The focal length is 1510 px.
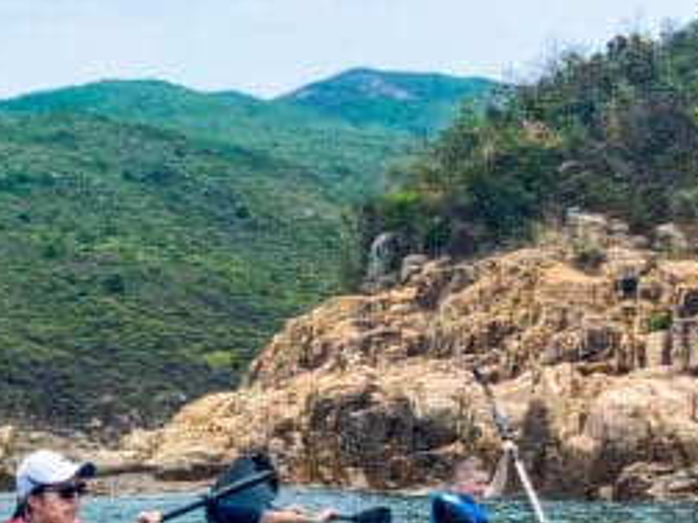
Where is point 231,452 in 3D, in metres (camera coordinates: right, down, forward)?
(-2.77, 4.50, 35.16)

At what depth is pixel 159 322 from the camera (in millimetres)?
65619

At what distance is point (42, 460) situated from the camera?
7230mm

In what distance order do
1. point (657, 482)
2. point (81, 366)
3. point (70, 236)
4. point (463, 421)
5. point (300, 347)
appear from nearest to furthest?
1. point (657, 482)
2. point (463, 421)
3. point (300, 347)
4. point (81, 366)
5. point (70, 236)

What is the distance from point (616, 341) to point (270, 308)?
3878cm

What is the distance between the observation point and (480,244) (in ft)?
136

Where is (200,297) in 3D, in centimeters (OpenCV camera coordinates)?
(-694, 168, 7025)

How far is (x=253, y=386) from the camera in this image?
40811 millimetres

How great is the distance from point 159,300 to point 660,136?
3215 cm

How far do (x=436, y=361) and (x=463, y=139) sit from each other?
11670 millimetres

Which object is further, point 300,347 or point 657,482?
point 300,347

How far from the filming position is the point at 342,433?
3186cm

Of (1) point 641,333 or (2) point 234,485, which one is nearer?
(2) point 234,485

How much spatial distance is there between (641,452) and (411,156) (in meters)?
23.8

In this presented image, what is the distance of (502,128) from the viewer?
44.8 metres

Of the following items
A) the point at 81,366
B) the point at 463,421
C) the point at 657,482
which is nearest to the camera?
the point at 657,482

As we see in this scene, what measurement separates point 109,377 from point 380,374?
27.5 metres

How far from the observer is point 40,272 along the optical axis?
234ft

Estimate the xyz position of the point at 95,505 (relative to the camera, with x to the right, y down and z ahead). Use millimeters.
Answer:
(-5379, 5170, 31461)

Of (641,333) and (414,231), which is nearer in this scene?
(641,333)

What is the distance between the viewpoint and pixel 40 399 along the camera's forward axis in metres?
57.6

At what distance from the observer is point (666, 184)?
40.6 m

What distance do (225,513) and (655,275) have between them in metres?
21.6
